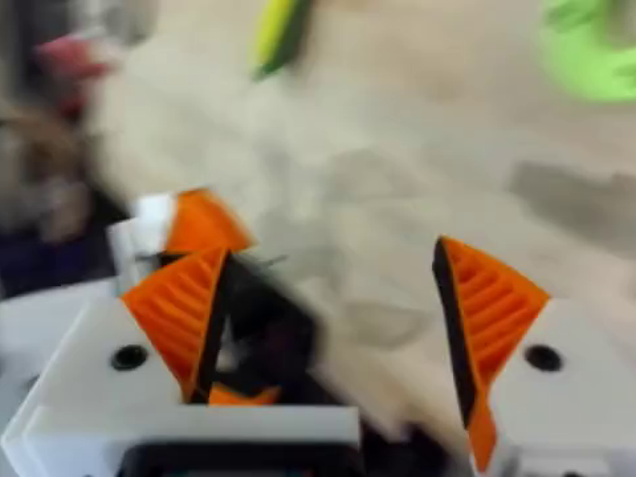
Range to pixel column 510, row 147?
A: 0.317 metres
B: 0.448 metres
A
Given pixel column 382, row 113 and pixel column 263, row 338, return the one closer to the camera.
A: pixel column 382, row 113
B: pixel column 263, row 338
A
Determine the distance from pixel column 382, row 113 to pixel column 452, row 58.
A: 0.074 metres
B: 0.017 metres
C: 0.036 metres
A
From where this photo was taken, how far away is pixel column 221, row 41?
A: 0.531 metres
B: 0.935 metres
A
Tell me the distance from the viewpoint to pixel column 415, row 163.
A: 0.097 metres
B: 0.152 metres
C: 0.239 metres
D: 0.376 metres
D
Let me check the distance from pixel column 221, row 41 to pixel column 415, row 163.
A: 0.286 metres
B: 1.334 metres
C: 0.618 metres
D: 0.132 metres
A
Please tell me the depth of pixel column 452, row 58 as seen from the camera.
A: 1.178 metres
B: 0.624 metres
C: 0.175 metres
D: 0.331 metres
D
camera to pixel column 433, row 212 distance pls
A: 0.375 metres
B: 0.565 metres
A
